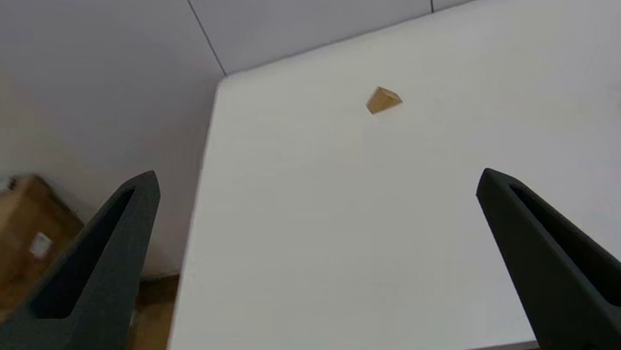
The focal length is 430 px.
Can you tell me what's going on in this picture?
Two dark gripper fingers frame a white table that is bare except for a small tan, angular piece near its far edge, with a blurry brown box off to the left.
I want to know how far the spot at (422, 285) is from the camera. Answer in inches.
16.5 in
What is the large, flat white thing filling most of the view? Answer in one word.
Table
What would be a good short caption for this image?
A gripper reaches over a nearly empty white table with one small tan piece on it.
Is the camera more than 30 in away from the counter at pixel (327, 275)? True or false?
false
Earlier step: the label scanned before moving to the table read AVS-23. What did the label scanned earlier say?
The label read AVS-23.
